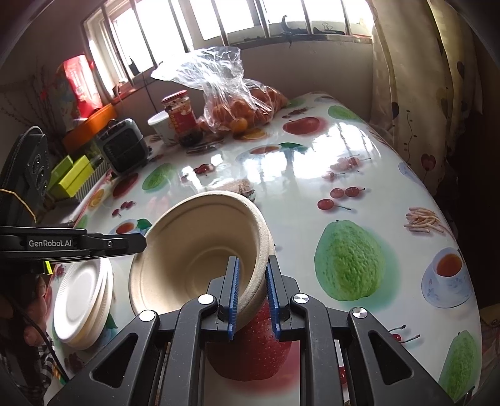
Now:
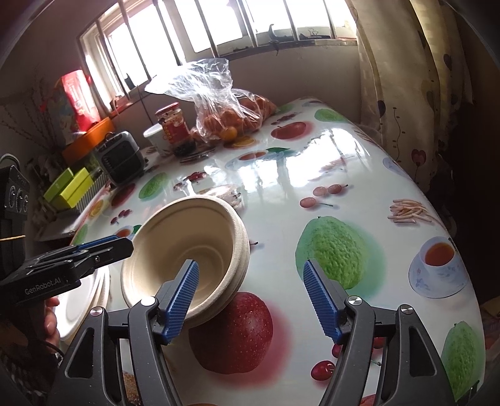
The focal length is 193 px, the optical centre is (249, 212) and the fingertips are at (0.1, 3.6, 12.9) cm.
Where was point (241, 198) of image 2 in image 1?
[255, 195]
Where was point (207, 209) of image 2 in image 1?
[228, 206]
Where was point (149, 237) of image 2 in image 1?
[164, 234]
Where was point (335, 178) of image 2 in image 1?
[352, 180]
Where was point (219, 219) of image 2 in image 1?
[240, 218]
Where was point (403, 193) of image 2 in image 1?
[418, 201]
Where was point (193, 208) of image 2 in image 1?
[213, 205]
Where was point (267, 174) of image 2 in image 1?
[281, 171]
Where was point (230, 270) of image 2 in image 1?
[256, 272]
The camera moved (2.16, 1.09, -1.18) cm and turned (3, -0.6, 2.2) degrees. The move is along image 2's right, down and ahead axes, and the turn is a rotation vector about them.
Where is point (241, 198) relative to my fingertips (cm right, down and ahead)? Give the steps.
In image 1: (255, 195)
Lens distortion: small
Without the rotation = (255, 195) rotated by (-3, 0.6, -2.2) degrees = (257, 205)
Disparity in x = 257 - 241 = 16 px
Pixels from centre = 257 - 249 = 8 px
Depth = (focal length * move right - pixels from centre * move ahead) / disparity = (193 * 2.16 - 8 * (-1.18)) / 16 = (416.88 - (-9.44)) / 16 = 426.32 / 16 = 26.6 cm
Right of the camera = (x - centre x) * depth / focal length = (241 - 249) * 26.6 / 193 = -1.1 cm
Down from the camera = (y - centre y) * depth / focal length = (198 - 212) * 26.6 / 193 = -1.9 cm
Offset = (right, down, depth) - fingertips = (-1.1, -1.9, 26.6) - (0.1, 3.6, 12.9) = (-1.2, -5.5, 13.7) cm
If I closed now, would that point be between the fingertips? no
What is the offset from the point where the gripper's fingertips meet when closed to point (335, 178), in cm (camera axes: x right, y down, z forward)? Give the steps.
In image 1: (352, 180)
Lens distortion: too large to triangulate
Depth by eye: about 24.6 cm
Right of the camera: about 12.0 cm
Down from the camera: about -4.7 cm
Offset = (right, down, depth) - fingertips = (12.0, -4.7, 24.6) - (0.1, 3.6, 12.9) = (11.9, -8.3, 11.7) cm
If I closed now, would that point be between the fingertips? no
